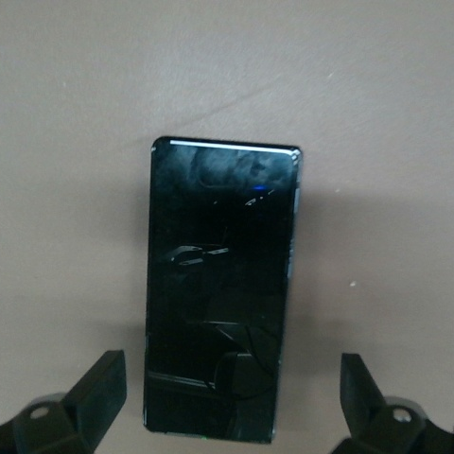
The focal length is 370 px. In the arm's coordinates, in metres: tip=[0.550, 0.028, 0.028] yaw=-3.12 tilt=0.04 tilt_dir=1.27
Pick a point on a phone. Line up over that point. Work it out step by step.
Phone: pixel (223, 205)
Going straight down, the gripper lands at: (239, 337)
Error right in the image ≈ -0.006 m
Error up in the image ≈ 0.067 m
Image right, in the arm's axes = (cos(yaw), sin(yaw)) = (cos(-3.12), sin(-3.12)) = (-1.000, -0.022)
Image up, in the arm's axes = (-sin(yaw), cos(yaw)) = (0.022, -1.000)
Move = error right * image right + error up * image up = -0.006 * (-1.000, -0.022) + 0.067 * (0.022, -1.000) = (0.007, -0.067) m
Goal = tip + move = (0.550, 0.028) + (0.007, -0.067) = (0.557, -0.039) m
Distance to move = sqrt(0.007^2 + (-0.067)^2) = 0.067 m
Already lined up (within 0.02 m)? 0.067 >= 0.02, so no
